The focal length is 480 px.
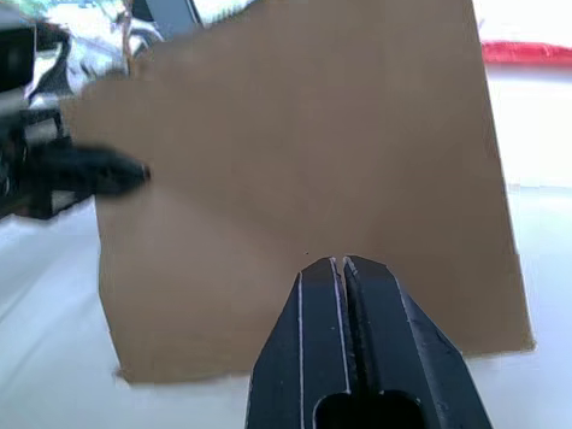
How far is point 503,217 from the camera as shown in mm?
161

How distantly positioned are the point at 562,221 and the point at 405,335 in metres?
0.276

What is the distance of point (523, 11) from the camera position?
52.4cm

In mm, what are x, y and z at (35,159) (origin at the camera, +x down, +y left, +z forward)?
(-28, 130, 252)

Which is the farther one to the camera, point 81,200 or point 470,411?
point 81,200

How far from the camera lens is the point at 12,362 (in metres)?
0.332

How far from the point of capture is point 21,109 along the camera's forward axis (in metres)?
0.260

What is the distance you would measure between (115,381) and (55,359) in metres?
0.061

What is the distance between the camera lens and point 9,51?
24.1 cm

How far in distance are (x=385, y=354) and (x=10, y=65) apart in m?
0.257

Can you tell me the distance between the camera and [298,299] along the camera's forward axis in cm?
7.7

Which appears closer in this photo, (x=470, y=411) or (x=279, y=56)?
(x=470, y=411)

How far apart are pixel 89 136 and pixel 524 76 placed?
0.412 metres

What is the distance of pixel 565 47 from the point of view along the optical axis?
441 mm

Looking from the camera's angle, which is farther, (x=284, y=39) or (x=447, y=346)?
(x=284, y=39)

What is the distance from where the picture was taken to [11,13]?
0.772 feet

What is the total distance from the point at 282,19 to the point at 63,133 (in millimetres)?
144

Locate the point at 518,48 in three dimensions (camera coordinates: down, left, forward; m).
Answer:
(-0.165, -0.231, 0.468)

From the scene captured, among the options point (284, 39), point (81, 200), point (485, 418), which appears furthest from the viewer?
point (81, 200)

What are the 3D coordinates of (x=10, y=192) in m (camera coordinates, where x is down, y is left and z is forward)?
(-0.011, 0.141, 0.247)

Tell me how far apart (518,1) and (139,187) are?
511 millimetres

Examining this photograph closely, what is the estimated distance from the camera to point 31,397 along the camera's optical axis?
0.991 ft

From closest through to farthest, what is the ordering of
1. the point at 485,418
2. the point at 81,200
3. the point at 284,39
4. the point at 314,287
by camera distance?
the point at 485,418 < the point at 314,287 < the point at 284,39 < the point at 81,200
